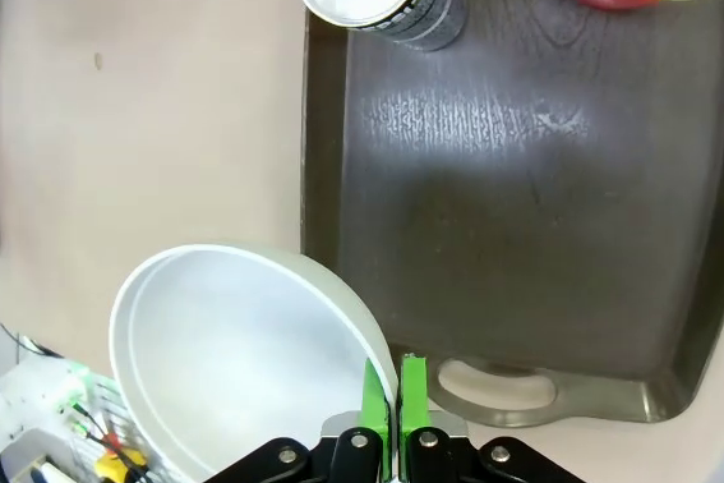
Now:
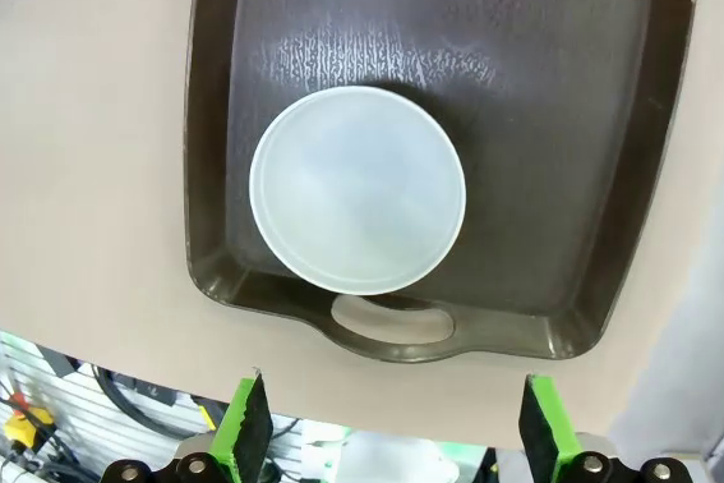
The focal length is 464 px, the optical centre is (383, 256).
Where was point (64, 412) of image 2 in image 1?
[158, 455]
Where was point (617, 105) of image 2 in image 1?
[707, 172]
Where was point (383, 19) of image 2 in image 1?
[485, 99]
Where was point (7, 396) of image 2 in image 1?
[100, 436]
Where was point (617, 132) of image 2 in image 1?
[708, 199]
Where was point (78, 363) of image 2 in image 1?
hidden
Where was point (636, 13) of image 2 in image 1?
[720, 79]
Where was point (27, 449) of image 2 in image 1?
out of view
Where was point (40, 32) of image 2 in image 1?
[150, 102]
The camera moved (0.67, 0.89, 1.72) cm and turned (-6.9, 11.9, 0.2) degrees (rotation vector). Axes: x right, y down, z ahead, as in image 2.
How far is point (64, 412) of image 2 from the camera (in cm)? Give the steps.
Same point in image 1: (158, 455)
Lens distortion: too large to triangulate
Estimated depth ≈ 66.5 cm
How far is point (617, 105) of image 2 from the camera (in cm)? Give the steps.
Same point in image 1: (707, 172)
Lens distortion: too large to triangulate
Estimated depth ≈ 25.2 cm
